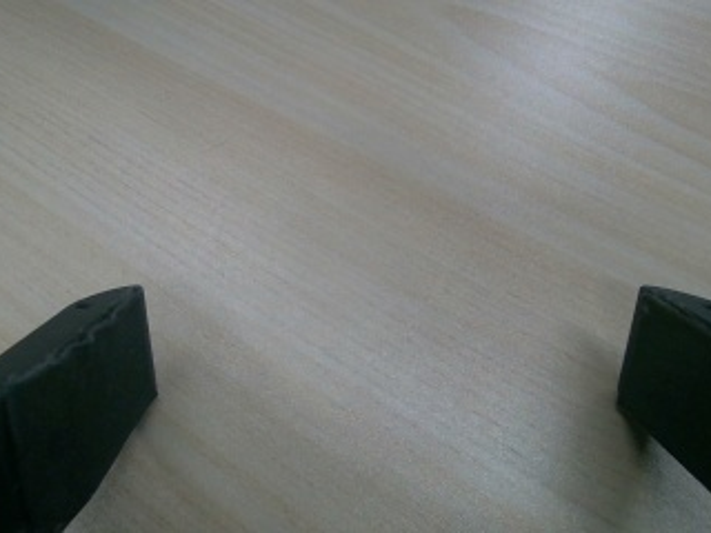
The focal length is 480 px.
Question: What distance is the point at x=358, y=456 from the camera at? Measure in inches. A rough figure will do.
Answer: 4 in

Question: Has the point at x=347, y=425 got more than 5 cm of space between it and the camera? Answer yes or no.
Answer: yes

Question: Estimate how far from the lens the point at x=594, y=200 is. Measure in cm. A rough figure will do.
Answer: 13 cm

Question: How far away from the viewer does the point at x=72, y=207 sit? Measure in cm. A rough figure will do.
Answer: 12 cm

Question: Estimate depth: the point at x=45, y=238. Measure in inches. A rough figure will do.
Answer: 5 in

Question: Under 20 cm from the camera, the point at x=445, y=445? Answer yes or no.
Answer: yes

